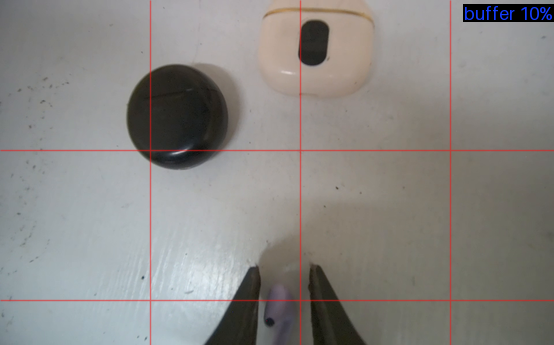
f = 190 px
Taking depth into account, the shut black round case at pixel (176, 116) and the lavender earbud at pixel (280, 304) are 98 mm apart.
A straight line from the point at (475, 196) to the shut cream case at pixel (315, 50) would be 100 mm long.
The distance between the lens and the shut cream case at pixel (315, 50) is 83 mm.
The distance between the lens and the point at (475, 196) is 94 mm.
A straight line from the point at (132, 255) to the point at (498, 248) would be 184 mm long.
